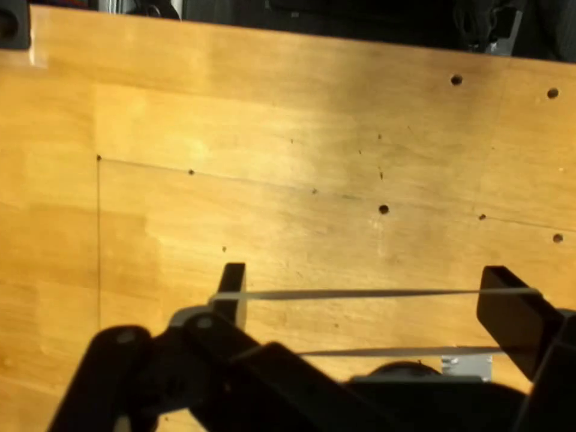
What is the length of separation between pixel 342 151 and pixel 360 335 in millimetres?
190

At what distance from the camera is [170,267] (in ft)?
1.56

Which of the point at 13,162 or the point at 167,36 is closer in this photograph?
the point at 167,36

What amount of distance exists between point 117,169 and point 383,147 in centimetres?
27.6

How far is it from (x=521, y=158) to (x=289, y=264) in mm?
236

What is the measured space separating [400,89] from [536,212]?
167mm

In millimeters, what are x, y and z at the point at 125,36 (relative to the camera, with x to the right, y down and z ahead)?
(-164, -181, 441)

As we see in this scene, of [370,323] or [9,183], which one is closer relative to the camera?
[370,323]

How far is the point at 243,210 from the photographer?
0.45 m

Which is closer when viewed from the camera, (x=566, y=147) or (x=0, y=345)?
(x=566, y=147)

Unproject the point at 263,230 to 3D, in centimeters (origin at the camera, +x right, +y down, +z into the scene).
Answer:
(-2.5, 1.4, 44.8)

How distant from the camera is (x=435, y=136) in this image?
1.324ft

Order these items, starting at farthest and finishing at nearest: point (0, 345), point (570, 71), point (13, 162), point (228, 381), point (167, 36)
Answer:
1. point (0, 345)
2. point (13, 162)
3. point (167, 36)
4. point (570, 71)
5. point (228, 381)

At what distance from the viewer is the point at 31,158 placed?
484 millimetres

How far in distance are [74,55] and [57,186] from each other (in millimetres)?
142

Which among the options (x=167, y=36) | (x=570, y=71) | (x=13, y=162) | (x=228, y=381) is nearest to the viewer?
(x=228, y=381)

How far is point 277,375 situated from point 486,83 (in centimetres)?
37.9

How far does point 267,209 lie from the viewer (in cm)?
44.4

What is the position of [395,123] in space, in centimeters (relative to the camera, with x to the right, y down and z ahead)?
(9.9, -8.5, 40.8)

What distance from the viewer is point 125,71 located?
44.6 cm

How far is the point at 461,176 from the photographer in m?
0.41

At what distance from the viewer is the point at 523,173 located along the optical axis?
15.68 inches

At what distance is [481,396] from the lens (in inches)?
3.59
